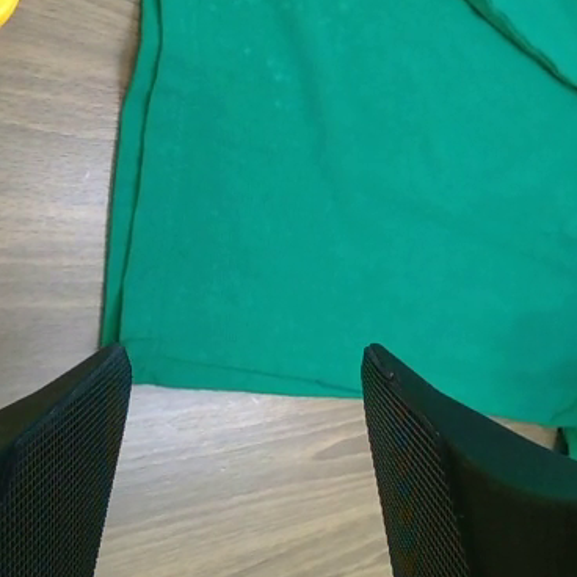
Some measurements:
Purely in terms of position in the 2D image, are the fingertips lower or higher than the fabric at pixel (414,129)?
Lower.

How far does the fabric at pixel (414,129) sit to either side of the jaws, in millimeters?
Right 91 mm.

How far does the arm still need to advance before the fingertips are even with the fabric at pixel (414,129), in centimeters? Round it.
Roughly 21 cm.

